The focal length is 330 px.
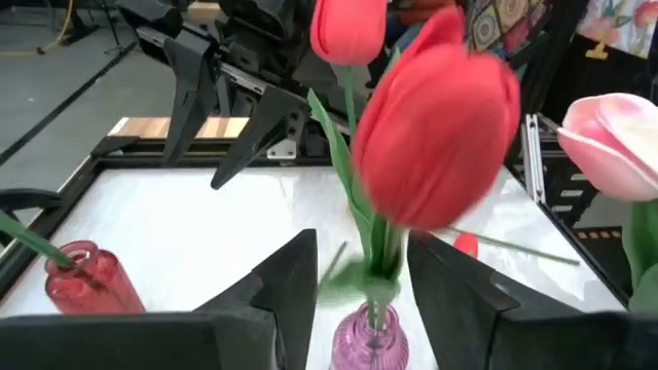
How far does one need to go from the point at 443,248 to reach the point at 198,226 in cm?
43.7

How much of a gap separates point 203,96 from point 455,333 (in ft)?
0.717

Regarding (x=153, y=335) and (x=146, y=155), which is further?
(x=146, y=155)

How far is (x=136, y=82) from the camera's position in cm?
282.8

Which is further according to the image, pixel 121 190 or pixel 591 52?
pixel 591 52

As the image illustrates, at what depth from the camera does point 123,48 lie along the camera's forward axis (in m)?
3.380

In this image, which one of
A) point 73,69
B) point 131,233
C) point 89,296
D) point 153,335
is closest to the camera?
point 153,335

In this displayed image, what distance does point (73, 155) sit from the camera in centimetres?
199.2

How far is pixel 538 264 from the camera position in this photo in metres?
0.446

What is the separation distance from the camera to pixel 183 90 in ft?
0.718

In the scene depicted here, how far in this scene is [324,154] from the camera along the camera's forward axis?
59.2 cm

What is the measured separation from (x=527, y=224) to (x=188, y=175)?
1.792 ft

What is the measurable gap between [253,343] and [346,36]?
0.446 ft

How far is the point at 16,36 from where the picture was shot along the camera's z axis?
3.416 m

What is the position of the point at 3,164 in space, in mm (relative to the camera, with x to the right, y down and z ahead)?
(-1873, -133, 1879)

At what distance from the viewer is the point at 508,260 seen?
450 millimetres

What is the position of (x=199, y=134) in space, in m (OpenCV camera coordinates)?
(-0.254, -0.104, 0.637)

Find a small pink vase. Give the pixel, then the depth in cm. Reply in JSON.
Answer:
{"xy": [371, 340], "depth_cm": 24.1}
